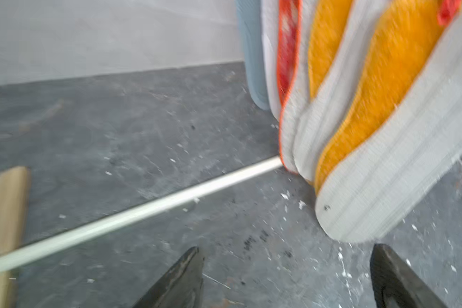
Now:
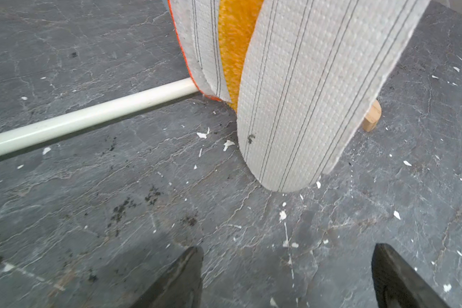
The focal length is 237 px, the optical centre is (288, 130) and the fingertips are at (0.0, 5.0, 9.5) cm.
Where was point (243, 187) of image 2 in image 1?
[314, 235]
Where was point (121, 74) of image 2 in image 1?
[226, 145]
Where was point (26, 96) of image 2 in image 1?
[173, 158]
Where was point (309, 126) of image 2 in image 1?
[379, 201]
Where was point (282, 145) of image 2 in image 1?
[352, 212]
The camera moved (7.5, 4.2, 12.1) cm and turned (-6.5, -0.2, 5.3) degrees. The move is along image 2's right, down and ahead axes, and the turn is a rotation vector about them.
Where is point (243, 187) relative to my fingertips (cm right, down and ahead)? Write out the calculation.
In image 1: (314, 235)
Lens distortion: small
With the camera's turn undone = (314, 235) rotated by (6.5, 0.2, -5.3) degrees = (322, 202)
Shift in x = 322 − 243 = 79 px
Pixels from centre = 322 − 288 = 34 px
Depth = (focal length × move right − pixels from centre × move ahead) / shift = (237 × 7.5 − 34 × 12.1) / 79 = (1777.5 − 411.4) / 79 = 1366.1 / 79 = 17.3 cm
Right of the camera ≈ -3.3 cm
Down from the camera ≈ 3.9 cm
Offset = (right, down, depth) − fingertips = (-3.3, 3.9, 17.3) − (0.0, 5.0, 9.5) = (-3.3, -1.1, 7.8) cm
If I closed now, would that point be between the fingertips? no
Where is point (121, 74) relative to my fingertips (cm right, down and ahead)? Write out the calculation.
In image 1: (226, 145)
Lens distortion: small
With the camera's turn undone = (226, 145) rotated by (6.5, 0.2, -5.3) degrees = (227, 124)
Shift in x = 227 − 121 = 106 px
Pixels from centre = 227 − 288 = -61 px
Depth = (focal length × move right − pixels from centre × move ahead) / shift = (237 × 7.5 − (-61) × 12.1) / 106 = (1777.5 − (-738.1)) / 106 = 2515.6 / 106 = 23.7 cm
Right of the camera ≈ -16.8 cm
Down from the camera ≈ -5.3 cm
Offset = (right, down, depth) − fingertips = (-16.8, -5.3, 23.7) − (0.0, 5.0, 9.5) = (-16.8, -10.3, 14.2) cm
If I closed now, would that point be between the fingertips? no
